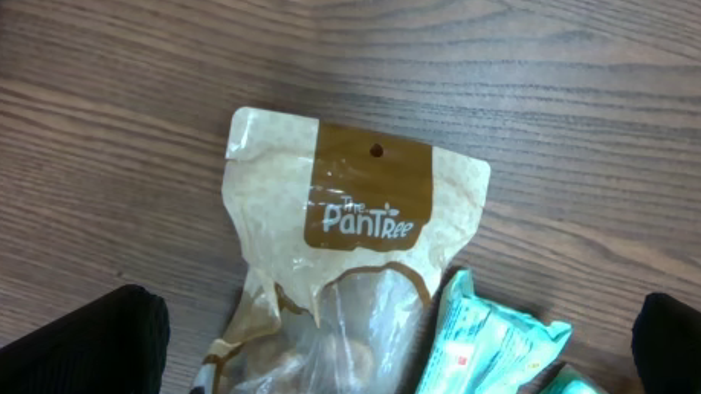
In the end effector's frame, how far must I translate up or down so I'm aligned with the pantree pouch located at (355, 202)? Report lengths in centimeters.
Down by 6.8 cm.
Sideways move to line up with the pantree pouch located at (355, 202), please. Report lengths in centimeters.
Left by 2.0 cm.
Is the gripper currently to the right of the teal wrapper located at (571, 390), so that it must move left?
No.
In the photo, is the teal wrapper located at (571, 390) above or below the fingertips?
Below.
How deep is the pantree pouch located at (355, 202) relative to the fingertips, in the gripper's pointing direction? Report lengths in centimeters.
14.3 cm.
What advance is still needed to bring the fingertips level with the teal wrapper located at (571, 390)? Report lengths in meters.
0.127 m.
